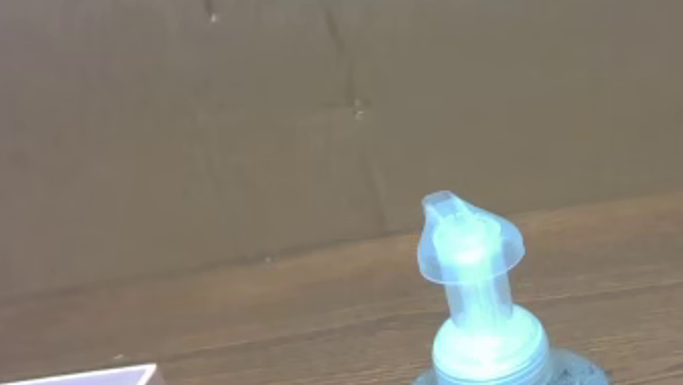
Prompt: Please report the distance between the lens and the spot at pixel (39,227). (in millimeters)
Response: Around 700 mm

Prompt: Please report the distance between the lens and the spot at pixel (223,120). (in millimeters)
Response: Around 626 mm

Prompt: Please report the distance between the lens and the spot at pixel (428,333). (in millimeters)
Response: Around 467 mm

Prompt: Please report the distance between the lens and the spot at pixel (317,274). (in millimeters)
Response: Around 607 mm

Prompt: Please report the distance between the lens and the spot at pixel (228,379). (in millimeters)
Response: Around 481 mm

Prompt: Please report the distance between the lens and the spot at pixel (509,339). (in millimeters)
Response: Around 220 mm

